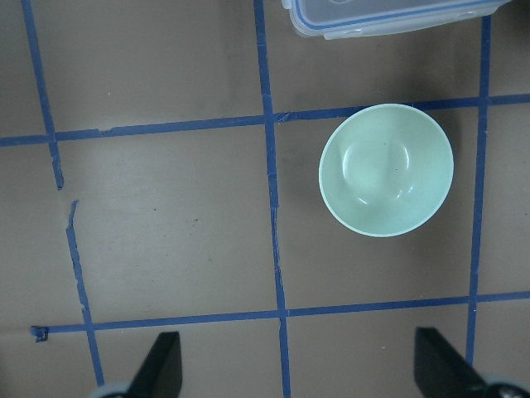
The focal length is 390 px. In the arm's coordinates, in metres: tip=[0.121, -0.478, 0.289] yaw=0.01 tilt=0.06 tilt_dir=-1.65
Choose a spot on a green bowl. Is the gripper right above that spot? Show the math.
Green bowl: at (385, 170)
Going straight down, the gripper lands at: (278, 205)
Error right in the image ≈ 0.122 m
Error up in the image ≈ 0.040 m
Image right, in the arm's axes = (cos(yaw), sin(yaw)) = (cos(0.01), sin(0.01)) = (1.000, 0.010)
Image up, in the arm's axes = (-sin(yaw), cos(yaw)) = (-0.010, 1.000)
Move = error right × image right + error up × image up = 0.122 × (1.000, 0.010) + 0.040 × (-0.010, 1.000) = (0.122, 0.041) m
Target = tip + move = (0.121, -0.478) + (0.122, 0.041) = (0.243, -0.437) m
Distance to move = √(0.122² + 0.041²) = 0.129 m
Lined up (within 0.02 m)? 0.129 ≥ 0.02, so no
